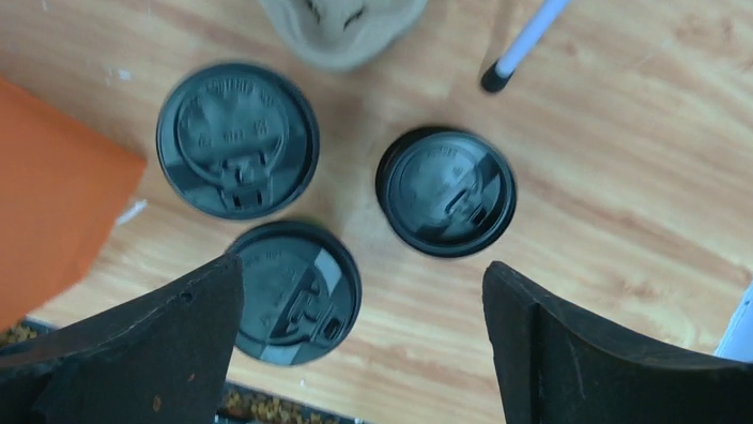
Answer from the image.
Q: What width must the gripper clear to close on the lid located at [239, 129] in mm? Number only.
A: 86
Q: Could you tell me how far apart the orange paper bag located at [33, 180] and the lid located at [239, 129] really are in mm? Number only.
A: 151
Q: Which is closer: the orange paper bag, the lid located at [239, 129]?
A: lid
